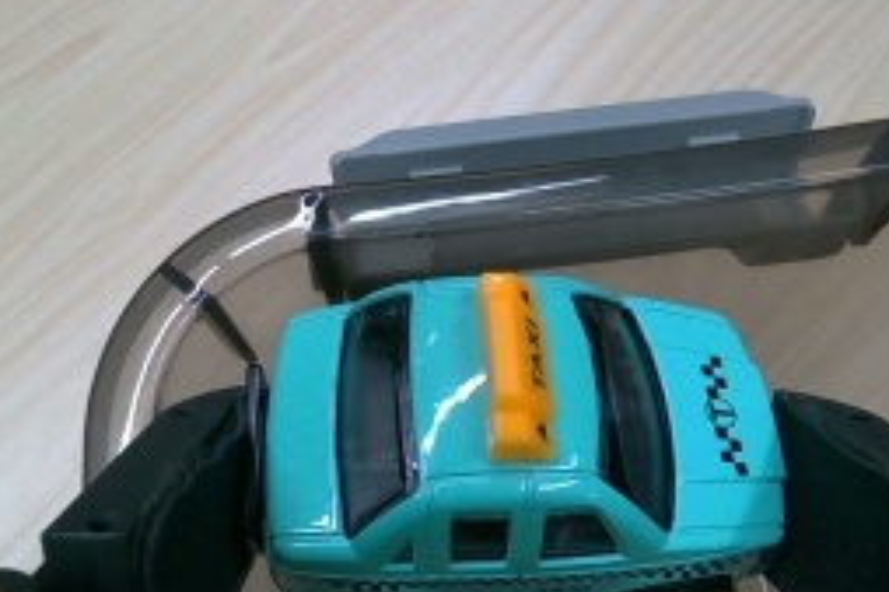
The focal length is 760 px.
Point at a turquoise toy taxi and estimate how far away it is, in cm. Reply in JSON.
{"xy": [512, 450], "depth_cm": 7.7}
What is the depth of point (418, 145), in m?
0.121
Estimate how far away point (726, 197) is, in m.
0.119
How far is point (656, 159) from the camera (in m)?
0.118
